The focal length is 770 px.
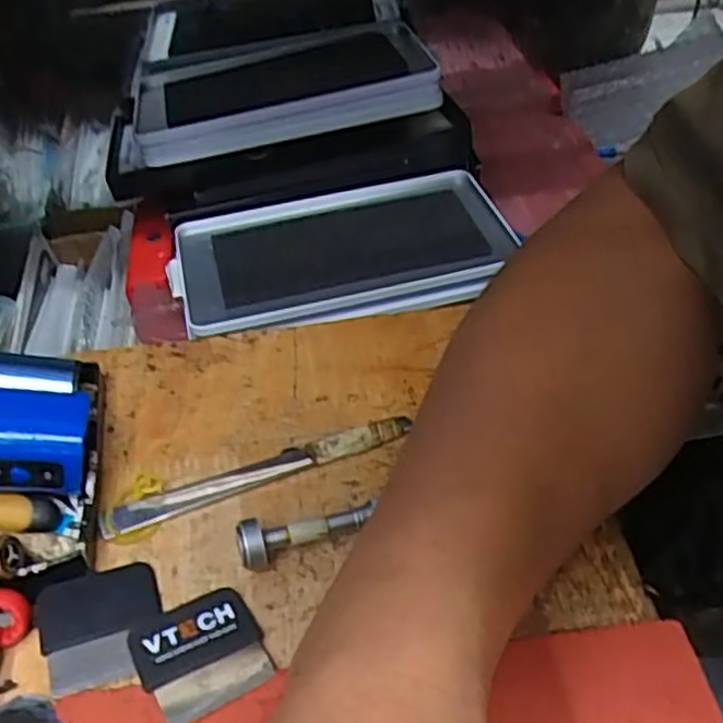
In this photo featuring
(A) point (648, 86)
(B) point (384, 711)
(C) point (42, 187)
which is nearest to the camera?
(B) point (384, 711)

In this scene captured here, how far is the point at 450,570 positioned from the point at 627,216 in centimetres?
17.5

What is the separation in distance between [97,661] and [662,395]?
0.21 metres

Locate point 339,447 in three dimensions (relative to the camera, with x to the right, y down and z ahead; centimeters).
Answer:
(-0.9, 3.5, 31.6)

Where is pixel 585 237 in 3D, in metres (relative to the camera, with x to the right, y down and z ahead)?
(0.086, -0.048, 0.299)

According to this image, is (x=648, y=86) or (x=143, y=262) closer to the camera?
(x=143, y=262)

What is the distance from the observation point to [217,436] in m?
0.33

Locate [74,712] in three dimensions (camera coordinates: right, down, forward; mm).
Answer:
(-89, 109, 241)

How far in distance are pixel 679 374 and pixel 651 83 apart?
1.129 feet

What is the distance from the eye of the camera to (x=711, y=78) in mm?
292

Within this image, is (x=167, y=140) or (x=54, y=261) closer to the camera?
(x=167, y=140)

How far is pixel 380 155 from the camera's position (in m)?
0.46

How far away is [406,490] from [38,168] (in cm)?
52.7

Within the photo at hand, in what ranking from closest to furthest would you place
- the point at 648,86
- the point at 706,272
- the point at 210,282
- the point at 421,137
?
the point at 706,272, the point at 210,282, the point at 421,137, the point at 648,86

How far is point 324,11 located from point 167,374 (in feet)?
1.07

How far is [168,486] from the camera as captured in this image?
30.7cm

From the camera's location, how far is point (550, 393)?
0.24m

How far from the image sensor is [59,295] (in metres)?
0.54

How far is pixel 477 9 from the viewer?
544mm

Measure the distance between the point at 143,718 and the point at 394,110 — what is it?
33.6 centimetres

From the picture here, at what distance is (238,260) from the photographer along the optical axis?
42.2 cm

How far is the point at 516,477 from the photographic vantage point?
218 millimetres

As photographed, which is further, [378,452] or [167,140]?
[167,140]
